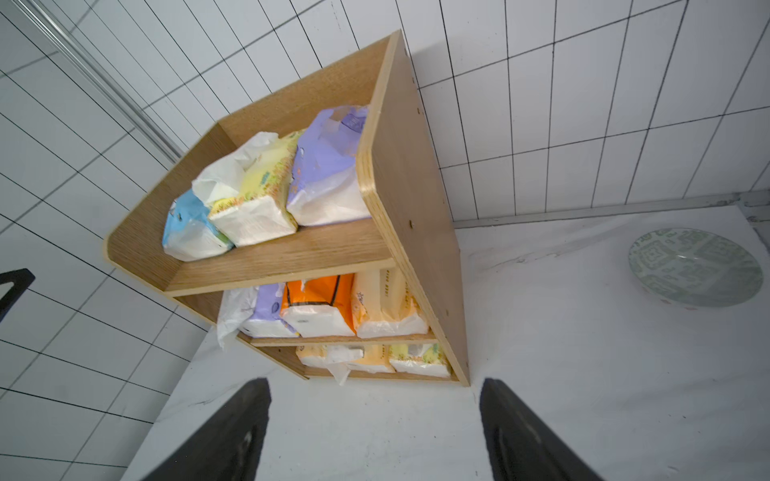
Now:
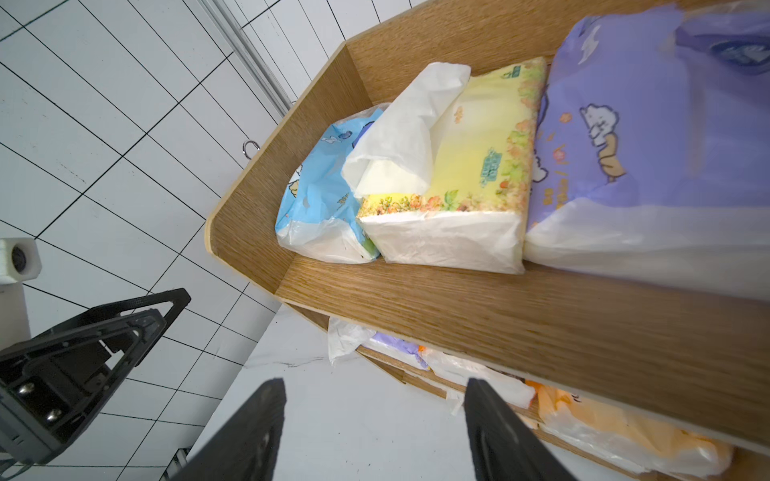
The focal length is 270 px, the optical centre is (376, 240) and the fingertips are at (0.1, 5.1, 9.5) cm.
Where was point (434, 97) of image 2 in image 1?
[251, 150]
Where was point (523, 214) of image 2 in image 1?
[275, 197]
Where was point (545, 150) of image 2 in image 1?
[295, 170]
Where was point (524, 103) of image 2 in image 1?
[288, 149]
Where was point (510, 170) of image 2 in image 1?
[271, 178]
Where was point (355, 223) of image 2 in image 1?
[208, 222]
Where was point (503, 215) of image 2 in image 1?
[265, 197]
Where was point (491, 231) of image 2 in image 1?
[266, 207]
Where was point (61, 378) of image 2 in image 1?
out of view
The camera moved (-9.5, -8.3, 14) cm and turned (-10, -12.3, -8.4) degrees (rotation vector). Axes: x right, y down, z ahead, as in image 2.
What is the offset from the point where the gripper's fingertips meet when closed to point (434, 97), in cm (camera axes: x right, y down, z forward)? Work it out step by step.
In image 1: (251, 150)
Lens distortion: small
With the camera's turn undone = (251, 150) rotated by (10, 12.3, 8.4) degrees = (327, 89)
Parallax in x = 327 − 434 = -107 px
Pixels from centre = 327 − 376 = -49 px
Depth = (focal length × move right − pixels from centre × move ahead) ÷ parallax = (270 × (-9.5) − (-49) × 14) ÷ (-107) = (-2565 − (-686)) ÷ (-107) = -1879 ÷ (-107) = 17.6 cm
Right of the camera ≈ 3.8 cm
Down from the camera ≈ -8.7 cm
From the fingertips = (right, down, depth) − fingertips = (3.8, -8.7, 17.6) − (0.1, 5.1, 9.5) = (3.7, -13.8, 8.1) cm
Would the fingertips close on that exact spot? no
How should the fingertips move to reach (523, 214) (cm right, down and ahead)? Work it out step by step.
In image 1: (275, 197)
Lens distortion: small
With the camera's turn undone = (275, 197) rotated by (10, 12.3, 8.4) degrees = (344, 140)
Parallax in x = 344 − 523 = -179 px
Pixels from centre = 344 − 376 = -32 px
Depth = (focal length × move right − pixels from centre × move ahead) ÷ parallax = (270 × (-9.5) − (-32) × 14) ÷ (-179) = (-2565 − (-448)) ÷ (-179) = -2117 ÷ (-179) = 11.8 cm
Right of the camera = (x − centre x) × depth ÷ focal length = (523 − 376) × 11.8 ÷ 270 = 6.4 cm
Down from the camera = (y − centre y) × depth ÷ focal length = (214 − 240) × 11.8 ÷ 270 = -1.1 cm
From the fingertips = (right, down, depth) − fingertips = (6.4, -1.1, 11.8) − (0.1, 5.1, 9.5) = (6.3, -6.2, 2.3) cm
Would the fingertips close on that exact spot? no
